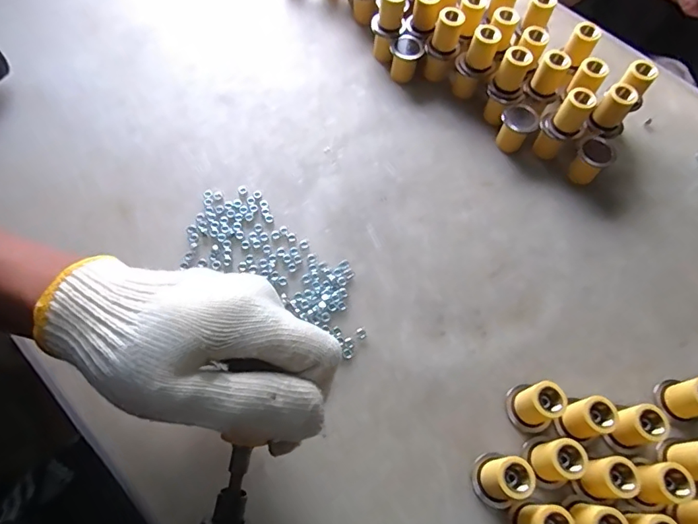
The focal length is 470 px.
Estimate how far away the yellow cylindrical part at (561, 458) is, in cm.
28.6
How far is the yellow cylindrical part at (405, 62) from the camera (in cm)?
43.6
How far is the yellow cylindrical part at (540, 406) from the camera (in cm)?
29.8
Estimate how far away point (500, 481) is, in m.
0.26
